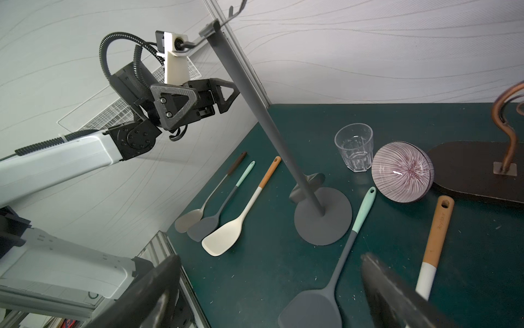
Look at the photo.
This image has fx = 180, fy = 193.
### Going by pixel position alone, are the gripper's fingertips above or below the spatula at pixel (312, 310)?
Above

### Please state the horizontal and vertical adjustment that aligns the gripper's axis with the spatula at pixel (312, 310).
7.8 cm to the right, 29.3 cm down

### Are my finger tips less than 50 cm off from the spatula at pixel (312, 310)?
Yes

